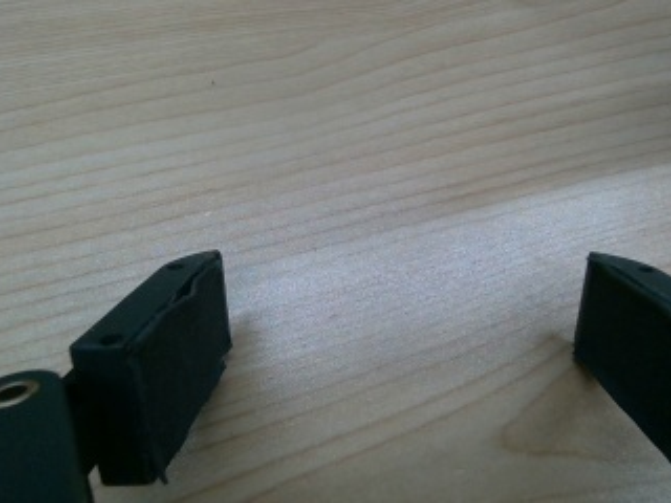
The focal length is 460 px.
Operator: Work out how far pixel 22,68 is from the camera's viewpoint. Give it in cm. Round it. Digits only.
Robot: 15
Operator: I need to know: is pixel 527,332 over 7 cm from the camera? Reply YES or NO.
Robot: YES
Operator: What is the distance between pixel 22,68 and pixel 458,411, measured point to point? Give it in cm. Round it. Digits only.
Robot: 17
